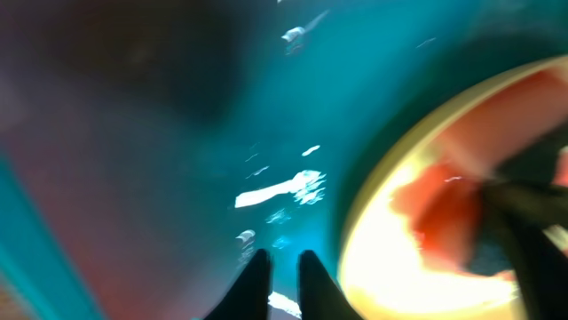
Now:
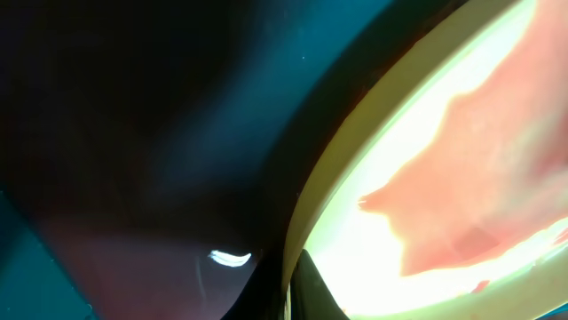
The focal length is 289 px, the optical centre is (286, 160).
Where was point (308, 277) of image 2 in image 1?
on the gripper
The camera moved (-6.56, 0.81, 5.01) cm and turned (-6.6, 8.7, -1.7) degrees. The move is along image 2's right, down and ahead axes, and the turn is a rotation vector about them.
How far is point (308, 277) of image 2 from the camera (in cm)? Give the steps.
In image 1: it moves with the camera, so can't triangulate
Depth by eye ~ 7.2 cm
